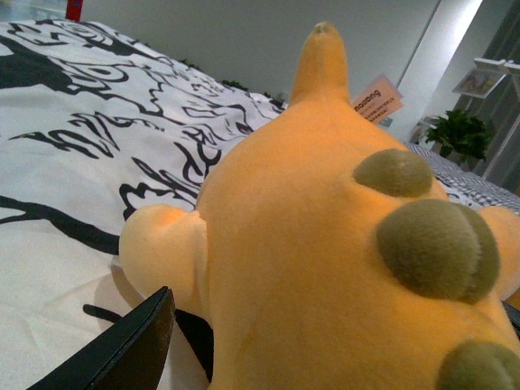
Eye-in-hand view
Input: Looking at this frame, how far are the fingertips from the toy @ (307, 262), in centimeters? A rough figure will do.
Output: Roughly 3 centimeters.
